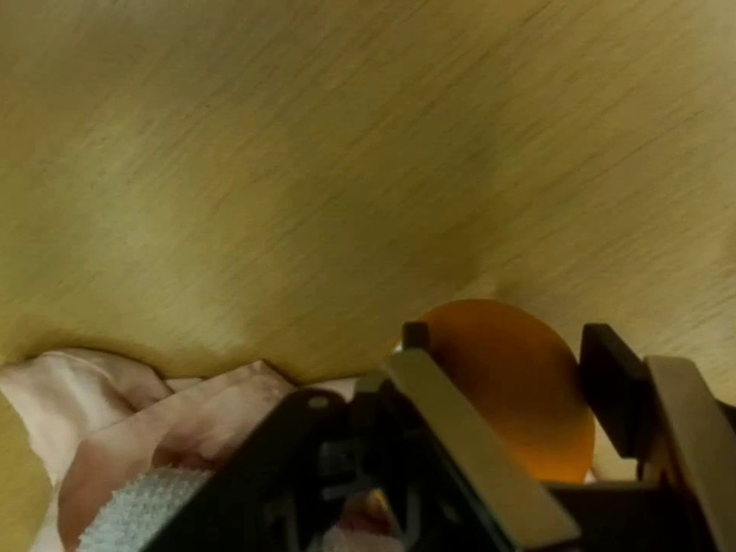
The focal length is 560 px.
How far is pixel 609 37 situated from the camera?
0.19m

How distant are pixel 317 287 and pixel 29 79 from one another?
14.2cm

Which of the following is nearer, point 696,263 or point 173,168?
point 696,263

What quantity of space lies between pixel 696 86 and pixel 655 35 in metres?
0.02

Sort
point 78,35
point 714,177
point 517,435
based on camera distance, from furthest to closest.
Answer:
point 78,35 → point 714,177 → point 517,435

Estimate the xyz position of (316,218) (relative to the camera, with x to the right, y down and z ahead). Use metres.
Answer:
(-0.022, -0.024, 0.240)

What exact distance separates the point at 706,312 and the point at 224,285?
0.21 metres

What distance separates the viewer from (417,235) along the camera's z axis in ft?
0.77

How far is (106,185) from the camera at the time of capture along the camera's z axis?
0.827 feet

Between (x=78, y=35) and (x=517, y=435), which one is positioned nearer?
(x=517, y=435)

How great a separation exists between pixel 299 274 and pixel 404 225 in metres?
0.05

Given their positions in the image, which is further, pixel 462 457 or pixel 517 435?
pixel 517 435

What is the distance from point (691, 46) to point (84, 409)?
30.3 centimetres

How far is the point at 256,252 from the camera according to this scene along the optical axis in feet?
0.83

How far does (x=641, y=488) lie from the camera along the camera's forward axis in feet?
0.30

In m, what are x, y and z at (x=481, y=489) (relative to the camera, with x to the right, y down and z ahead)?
(0.017, 0.032, 0.083)

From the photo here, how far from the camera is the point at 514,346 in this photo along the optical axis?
0.516ft

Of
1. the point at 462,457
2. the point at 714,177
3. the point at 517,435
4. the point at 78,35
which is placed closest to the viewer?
the point at 462,457

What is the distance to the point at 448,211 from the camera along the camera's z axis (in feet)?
0.74

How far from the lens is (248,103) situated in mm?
224

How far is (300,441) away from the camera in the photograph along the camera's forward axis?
0.10m

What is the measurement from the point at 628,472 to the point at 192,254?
0.23 m

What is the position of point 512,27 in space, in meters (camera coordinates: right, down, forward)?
(0.050, -0.087, 0.193)
